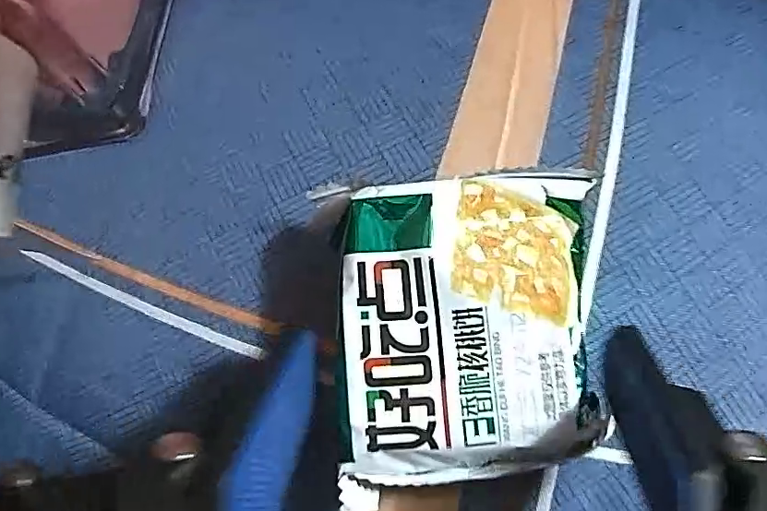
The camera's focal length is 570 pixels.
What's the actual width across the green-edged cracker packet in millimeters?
43
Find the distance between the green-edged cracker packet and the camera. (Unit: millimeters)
99
